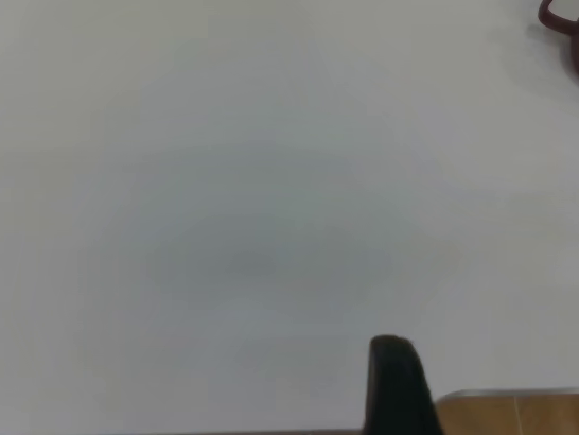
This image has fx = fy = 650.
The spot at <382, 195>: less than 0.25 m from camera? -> No.
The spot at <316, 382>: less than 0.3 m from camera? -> No.
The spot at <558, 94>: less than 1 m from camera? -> Yes.
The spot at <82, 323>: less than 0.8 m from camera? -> Yes.
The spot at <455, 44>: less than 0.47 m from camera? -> No.
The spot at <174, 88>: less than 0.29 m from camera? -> No.
